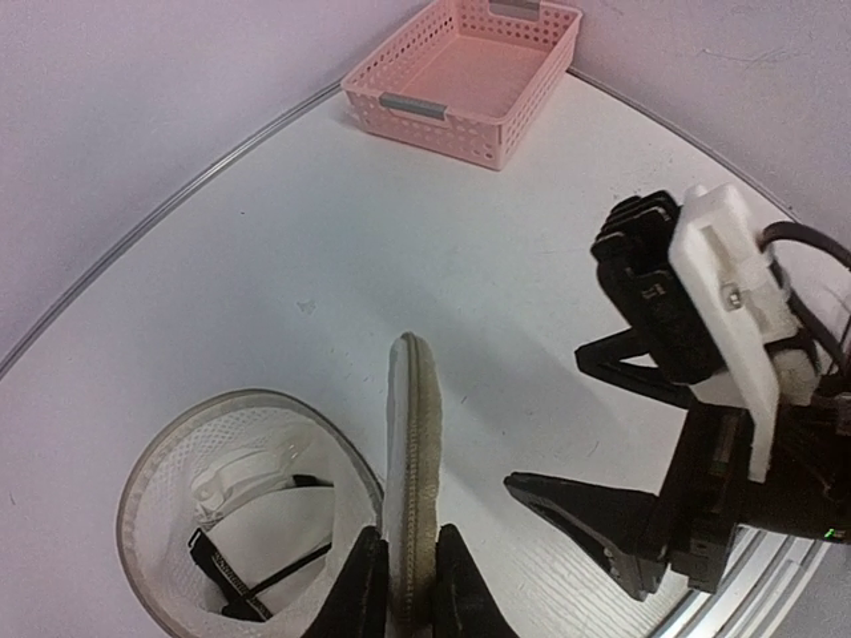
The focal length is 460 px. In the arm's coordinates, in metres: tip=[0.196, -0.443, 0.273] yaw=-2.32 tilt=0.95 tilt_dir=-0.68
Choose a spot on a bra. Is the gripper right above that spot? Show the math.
Bra: at (240, 485)
Going straight down, the gripper lands at: (410, 545)
Error right in the picture ≈ -0.142 m
Error up in the picture ≈ 0.033 m
Picture right, in the arm's axes = (cos(yaw), sin(yaw)) = (cos(-2.32), sin(-2.32)) = (-0.681, -0.732)
Picture up, in the arm's axes = (-sin(yaw), cos(yaw)) = (0.732, -0.681)
Move = error right · picture right + error up · picture up = -0.142 · (-0.681, -0.732) + 0.033 · (0.732, -0.681) = (0.121, 0.081) m
Goal = tip + move = (0.196, -0.443) + (0.121, 0.081) = (0.317, -0.362) m
Length of the move = √(0.121² + 0.081²) = 0.146 m
Lined up (within 0.02 m)? 0.146 ≥ 0.02, so no
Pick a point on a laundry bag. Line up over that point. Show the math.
Laundry bag: at (160, 499)
Going straight down, the gripper lands at: (410, 545)
Error right in the picture ≈ -0.183 m
Error up in the picture ≈ 0.014 m
Picture right, in the arm's axes = (cos(yaw), sin(yaw)) = (cos(-2.32), sin(-2.32)) = (-0.681, -0.732)
Picture up, in the arm's axes = (-sin(yaw), cos(yaw)) = (0.732, -0.681)
Move = error right · picture right + error up · picture up = -0.183 · (-0.681, -0.732) + 0.014 · (0.732, -0.681) = (0.135, 0.124) m
Goal = tip + move = (0.196, -0.443) + (0.135, 0.124) = (0.331, -0.319) m
Length of the move = √(0.135² + 0.124²) = 0.183 m
Lined up already (within 0.02 m)? 0.183 ≥ 0.02, so no
